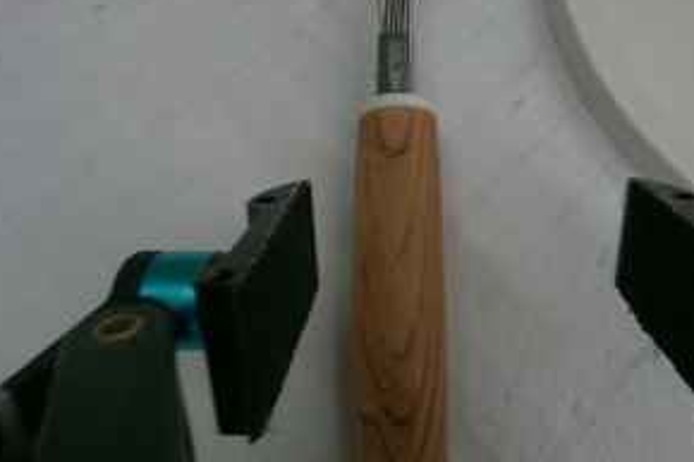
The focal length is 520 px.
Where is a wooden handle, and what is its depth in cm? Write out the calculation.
Position in the image: (398, 269)
Edges: (352, 296), (443, 295)
Size in the image = √((443 - 352)² + (296 - 295)²) = 91 px
Physical size ≈ 2.1 cm
Depth = focal length × physical size / size in the image = 520 × 2.1 / 91 = 12.0 cm
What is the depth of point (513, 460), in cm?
12.4
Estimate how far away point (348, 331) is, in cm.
13.1
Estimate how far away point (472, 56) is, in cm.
16.3
